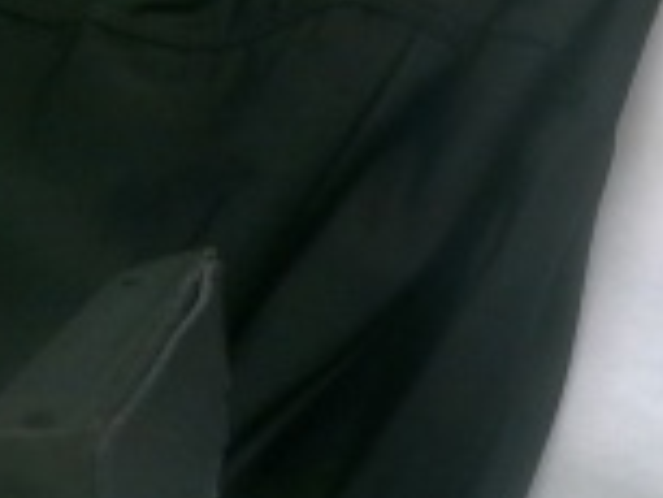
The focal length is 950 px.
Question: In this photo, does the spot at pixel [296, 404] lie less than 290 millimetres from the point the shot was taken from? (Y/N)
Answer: Y

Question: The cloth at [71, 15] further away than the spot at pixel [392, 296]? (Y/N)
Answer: Y

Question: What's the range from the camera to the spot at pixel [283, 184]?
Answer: Its depth is about 186 millimetres.

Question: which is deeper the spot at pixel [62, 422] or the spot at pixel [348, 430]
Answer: The spot at pixel [348, 430] is further.

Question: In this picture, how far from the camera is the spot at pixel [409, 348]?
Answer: The camera is 164 millimetres from the spot at pixel [409, 348].

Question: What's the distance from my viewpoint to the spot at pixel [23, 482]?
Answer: Roughly 65 millimetres.

